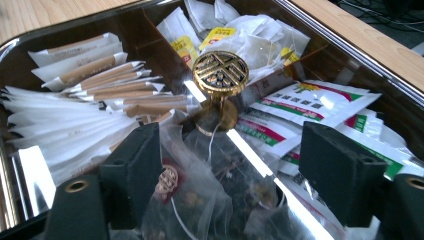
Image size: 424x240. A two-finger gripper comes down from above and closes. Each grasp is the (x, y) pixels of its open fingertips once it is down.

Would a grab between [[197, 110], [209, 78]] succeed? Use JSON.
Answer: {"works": false, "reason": "finger_hits_object"}

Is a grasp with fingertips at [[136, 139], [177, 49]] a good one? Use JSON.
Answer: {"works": false, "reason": "misses"}

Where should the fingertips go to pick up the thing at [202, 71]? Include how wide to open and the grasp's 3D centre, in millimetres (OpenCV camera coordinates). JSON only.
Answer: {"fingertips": [[176, 90], [259, 99]], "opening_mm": 55, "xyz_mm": [4, -16, 145]}

